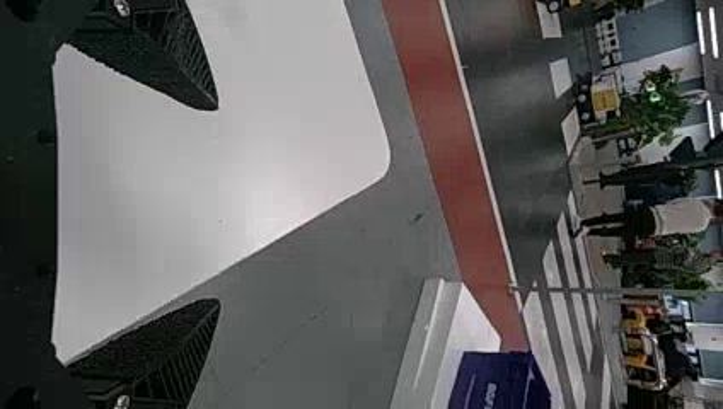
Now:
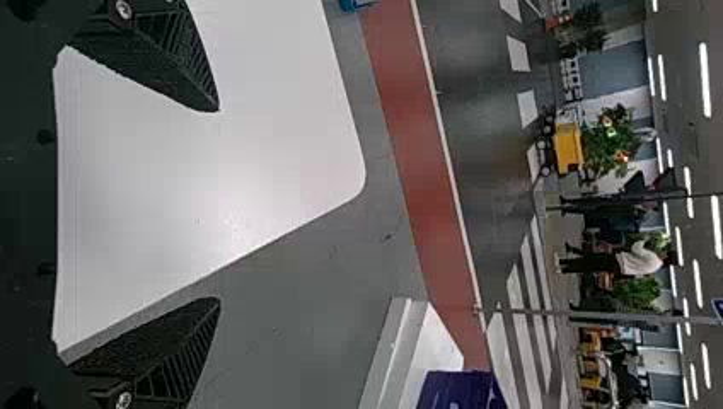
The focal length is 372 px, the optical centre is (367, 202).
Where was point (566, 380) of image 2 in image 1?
[609, 359]
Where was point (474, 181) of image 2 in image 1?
[506, 157]
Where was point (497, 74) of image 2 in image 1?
[526, 44]
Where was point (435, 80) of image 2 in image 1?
[461, 55]
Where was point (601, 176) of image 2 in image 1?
[643, 145]
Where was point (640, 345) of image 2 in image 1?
[689, 321]
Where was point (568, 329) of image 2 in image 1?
[610, 307]
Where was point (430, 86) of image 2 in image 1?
[455, 60]
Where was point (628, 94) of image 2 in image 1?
[673, 54]
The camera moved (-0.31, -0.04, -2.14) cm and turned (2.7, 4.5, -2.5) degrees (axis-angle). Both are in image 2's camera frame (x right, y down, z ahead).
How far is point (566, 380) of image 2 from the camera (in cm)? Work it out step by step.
In image 1: (609, 359)
Lens distortion: small
Without the rotation = (609, 359) rotated by (-2.7, -4.5, 2.5) degrees = (567, 382)
Shift in y = 382 - 380 = 2 px, too small to triangulate
Estimated depth ≈ 618.9 cm
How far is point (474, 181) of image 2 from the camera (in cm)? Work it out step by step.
In image 1: (506, 157)
Lens distortion: small
Without the rotation = (506, 157) rotated by (-2.7, -4.5, 2.5) degrees = (474, 181)
Shift in x = 474 - 474 = 0 px, too small to triangulate
Estimated depth ≈ 353.7 cm
